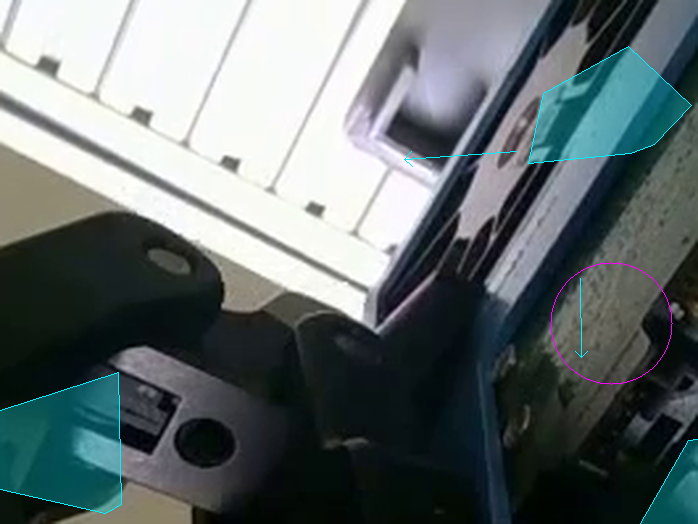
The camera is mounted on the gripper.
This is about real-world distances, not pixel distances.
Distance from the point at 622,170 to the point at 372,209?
33.1 cm
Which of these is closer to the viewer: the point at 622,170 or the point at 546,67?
The point at 622,170
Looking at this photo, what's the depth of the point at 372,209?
45.8 cm
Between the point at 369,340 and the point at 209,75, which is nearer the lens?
The point at 369,340
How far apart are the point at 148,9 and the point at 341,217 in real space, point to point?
11.1 cm
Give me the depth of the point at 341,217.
46.1 cm
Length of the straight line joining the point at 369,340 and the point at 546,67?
7.2 cm
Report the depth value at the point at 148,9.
43.7 cm
